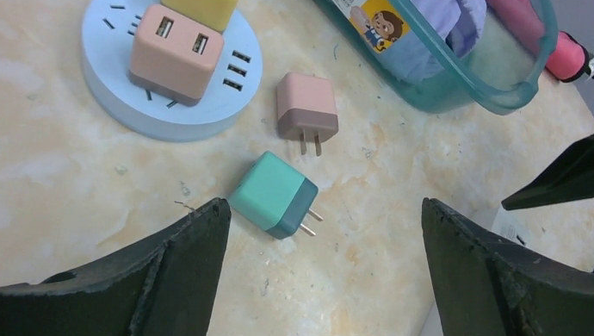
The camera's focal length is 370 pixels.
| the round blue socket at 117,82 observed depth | 21.5 cm |
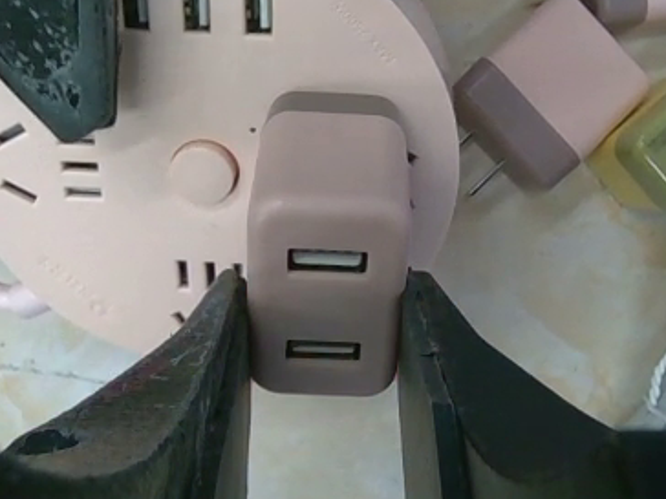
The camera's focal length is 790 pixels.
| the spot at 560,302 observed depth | 24.9 cm |
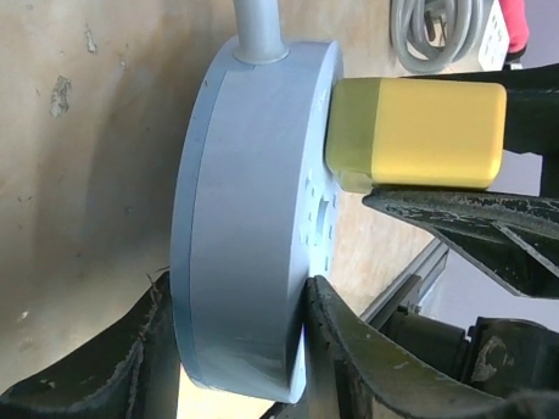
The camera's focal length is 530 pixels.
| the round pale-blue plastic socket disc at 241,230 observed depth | 11.3 cm |
